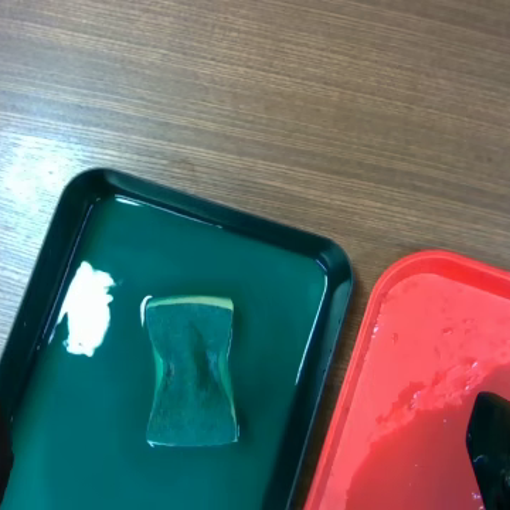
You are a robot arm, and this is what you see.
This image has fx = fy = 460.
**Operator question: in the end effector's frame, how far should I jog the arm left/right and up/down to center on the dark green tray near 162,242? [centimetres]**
Left by 5.4 centimetres; down by 5.9 centimetres.

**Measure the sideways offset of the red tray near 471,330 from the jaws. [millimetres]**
Right by 160 millimetres.

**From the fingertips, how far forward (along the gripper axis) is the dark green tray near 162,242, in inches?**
8.6 inches.

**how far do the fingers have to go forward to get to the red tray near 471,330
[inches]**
7.5 inches.

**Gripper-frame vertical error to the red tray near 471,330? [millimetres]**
Down by 114 millimetres.

